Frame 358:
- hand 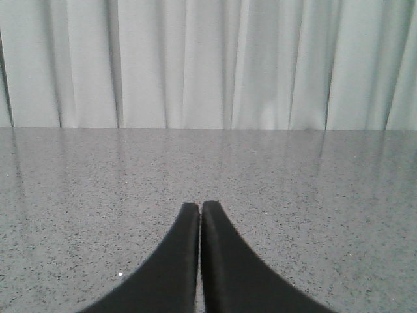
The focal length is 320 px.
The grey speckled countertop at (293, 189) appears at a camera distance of 465 millimetres.
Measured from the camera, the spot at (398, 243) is 343 millimetres away.
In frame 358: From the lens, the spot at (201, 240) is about 97 millimetres away.
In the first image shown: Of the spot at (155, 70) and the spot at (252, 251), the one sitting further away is the spot at (155, 70).
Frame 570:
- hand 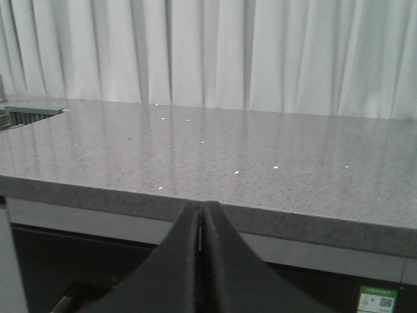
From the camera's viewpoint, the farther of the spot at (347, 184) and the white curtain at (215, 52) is the white curtain at (215, 52).
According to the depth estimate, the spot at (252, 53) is 987 millimetres from the camera.
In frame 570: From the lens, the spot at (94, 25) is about 1097 millimetres away.
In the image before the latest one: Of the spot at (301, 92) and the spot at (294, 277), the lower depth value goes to the spot at (294, 277).
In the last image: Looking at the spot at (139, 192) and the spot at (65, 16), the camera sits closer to the spot at (139, 192).
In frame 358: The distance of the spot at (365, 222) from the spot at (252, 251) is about 357 millimetres.
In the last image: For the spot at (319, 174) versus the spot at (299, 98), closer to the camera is the spot at (319, 174).
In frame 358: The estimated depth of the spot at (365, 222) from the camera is 382 millimetres.
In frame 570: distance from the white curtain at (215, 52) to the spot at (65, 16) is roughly 533 millimetres
